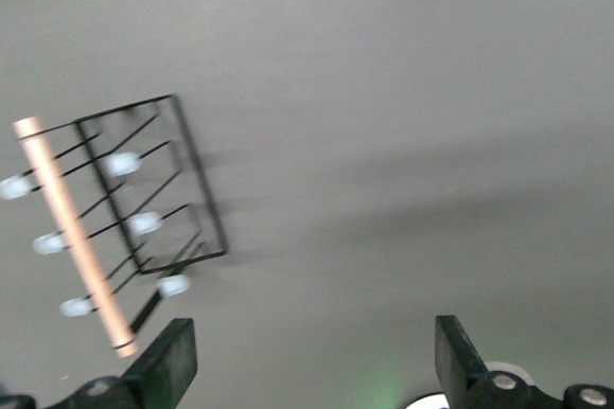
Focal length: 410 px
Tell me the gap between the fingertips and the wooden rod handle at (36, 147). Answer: 33.3 centimeters
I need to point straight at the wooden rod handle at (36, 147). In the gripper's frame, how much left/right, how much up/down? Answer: 25.6 centimeters to the left / 8.1 centimeters up
